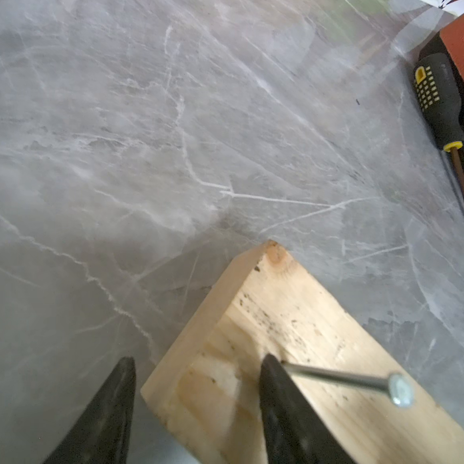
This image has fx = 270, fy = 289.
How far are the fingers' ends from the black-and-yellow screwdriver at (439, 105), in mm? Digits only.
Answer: 326
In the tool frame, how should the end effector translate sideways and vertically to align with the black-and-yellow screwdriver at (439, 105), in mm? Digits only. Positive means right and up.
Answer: 236, 64
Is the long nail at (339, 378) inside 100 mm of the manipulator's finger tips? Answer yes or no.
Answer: Yes.
